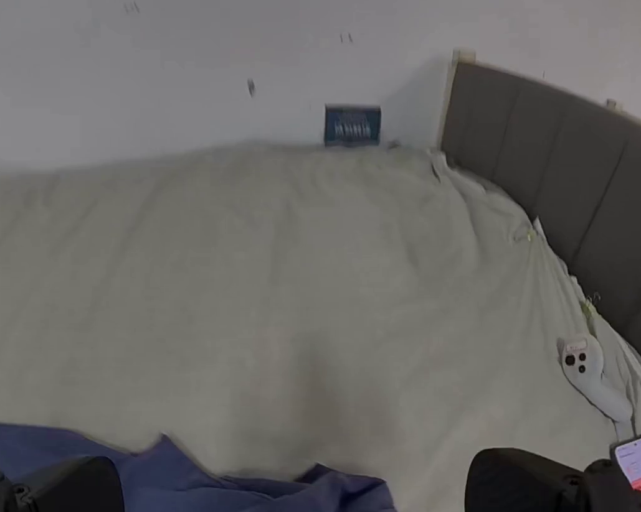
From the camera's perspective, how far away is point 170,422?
30.6 centimetres

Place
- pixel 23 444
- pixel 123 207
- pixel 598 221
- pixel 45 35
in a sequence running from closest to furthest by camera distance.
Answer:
pixel 23 444
pixel 598 221
pixel 123 207
pixel 45 35

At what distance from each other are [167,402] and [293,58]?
3.100 ft

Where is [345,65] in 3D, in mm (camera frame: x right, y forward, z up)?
(79, 958, 565)

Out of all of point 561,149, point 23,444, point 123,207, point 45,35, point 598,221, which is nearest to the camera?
point 23,444

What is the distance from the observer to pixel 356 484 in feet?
0.829

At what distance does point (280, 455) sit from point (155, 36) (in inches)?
41.40

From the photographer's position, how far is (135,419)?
0.301 metres

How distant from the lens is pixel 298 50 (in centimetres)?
91.4

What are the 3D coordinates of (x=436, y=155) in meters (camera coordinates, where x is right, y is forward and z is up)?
(0.303, 0.878, 0.264)

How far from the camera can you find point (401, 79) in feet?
3.281

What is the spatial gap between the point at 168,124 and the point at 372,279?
0.831 meters

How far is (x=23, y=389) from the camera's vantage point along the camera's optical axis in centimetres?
30.0

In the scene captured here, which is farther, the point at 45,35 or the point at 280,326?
the point at 45,35

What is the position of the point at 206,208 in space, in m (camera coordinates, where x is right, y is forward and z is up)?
(-0.214, 0.644, 0.093)

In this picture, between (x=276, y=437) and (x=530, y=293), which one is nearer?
(x=276, y=437)

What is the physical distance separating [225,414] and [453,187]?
0.655m

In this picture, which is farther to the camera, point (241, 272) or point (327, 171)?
point (327, 171)

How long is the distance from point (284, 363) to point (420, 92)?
98.3cm

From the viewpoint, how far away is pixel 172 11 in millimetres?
780

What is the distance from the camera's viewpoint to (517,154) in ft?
2.163

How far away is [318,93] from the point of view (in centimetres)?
99.7

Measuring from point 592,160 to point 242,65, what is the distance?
0.887 meters
